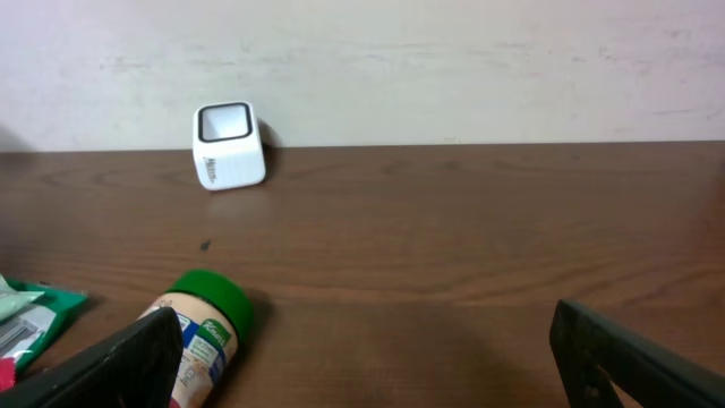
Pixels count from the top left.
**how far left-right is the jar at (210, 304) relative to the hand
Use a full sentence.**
The off-center distance of the jar at (210, 304) from the gripper centerline is 4.0 in to the left.

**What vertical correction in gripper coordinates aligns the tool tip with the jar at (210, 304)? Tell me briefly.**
It's 3.7 in down in the gripper's frame.

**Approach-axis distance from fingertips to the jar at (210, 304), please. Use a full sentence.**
The forward distance from the fingertips along the gripper's pointing direction to the jar at (210, 304) is 4.8 in.

